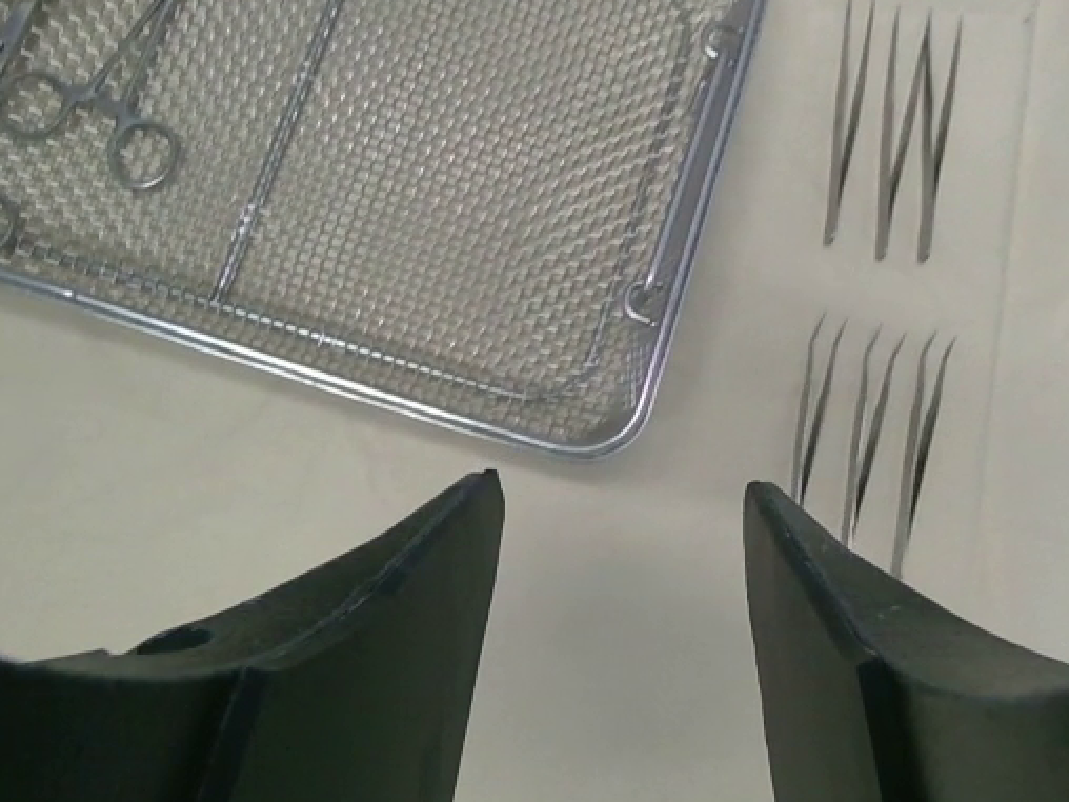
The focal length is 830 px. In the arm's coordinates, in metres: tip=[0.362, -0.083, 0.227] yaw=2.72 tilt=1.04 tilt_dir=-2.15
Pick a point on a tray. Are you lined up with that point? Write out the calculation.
Tray: at (449, 104)
Spot straight below the gripper: (517, 507)
Error right in the picture ≈ -0.036 m
Error up in the picture ≈ 0.173 m
Picture right, in the arm's axes = (cos(yaw), sin(yaw)) = (cos(2.72), sin(2.72)) = (-0.912, 0.409)
Picture up, in the arm's axes = (-sin(yaw), cos(yaw)) = (-0.409, -0.912)
Move = error right × picture right + error up × picture up = -0.036 × (-0.912, 0.409) + 0.173 × (-0.409, -0.912) = (-0.038, -0.172) m
Goal = tip + move = (0.362, -0.083) + (-0.038, -0.172) = (0.324, -0.255) m
Length of the move = √((-0.038)² + (-0.172)²) = 0.176 m
Lined up (within 0.02 m)? 0.176 ≥ 0.02, so no
